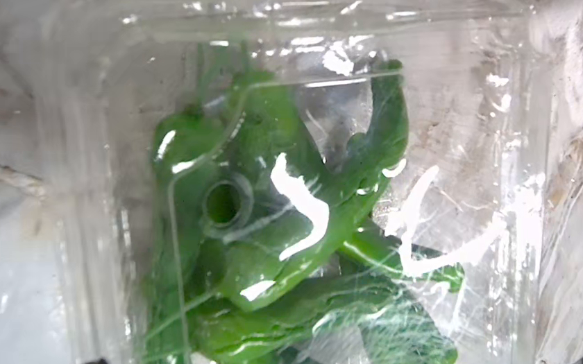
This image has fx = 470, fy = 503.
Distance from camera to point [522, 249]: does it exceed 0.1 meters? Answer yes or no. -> Yes.
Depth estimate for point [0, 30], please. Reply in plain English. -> Seen from the camera, point [0, 30] lies at a depth of 0.138 meters.
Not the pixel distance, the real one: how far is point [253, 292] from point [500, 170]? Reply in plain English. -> Measured point to point, point [253, 292] and point [500, 170] are 0.146 meters apart.
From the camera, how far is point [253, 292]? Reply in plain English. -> As far as I can tell, point [253, 292] is 0.135 meters from the camera.
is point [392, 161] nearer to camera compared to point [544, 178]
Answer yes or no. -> Yes.
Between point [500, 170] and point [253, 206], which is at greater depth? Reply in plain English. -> Out of point [500, 170] and point [253, 206], the one further from the camera is point [500, 170].
